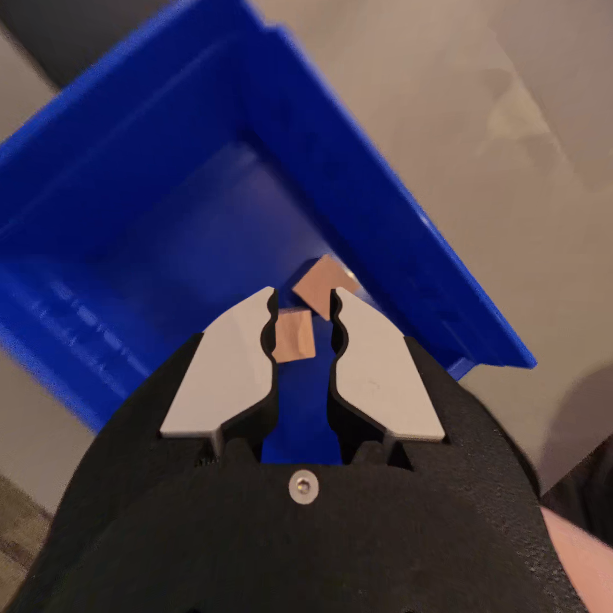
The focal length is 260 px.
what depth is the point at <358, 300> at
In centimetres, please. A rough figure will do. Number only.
12
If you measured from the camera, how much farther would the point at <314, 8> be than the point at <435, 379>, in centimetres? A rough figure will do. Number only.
15
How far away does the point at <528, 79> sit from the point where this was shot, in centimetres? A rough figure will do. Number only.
25
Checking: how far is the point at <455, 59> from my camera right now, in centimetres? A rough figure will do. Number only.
24
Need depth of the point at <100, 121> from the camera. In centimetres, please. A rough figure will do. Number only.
14
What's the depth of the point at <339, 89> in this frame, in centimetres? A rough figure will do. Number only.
23
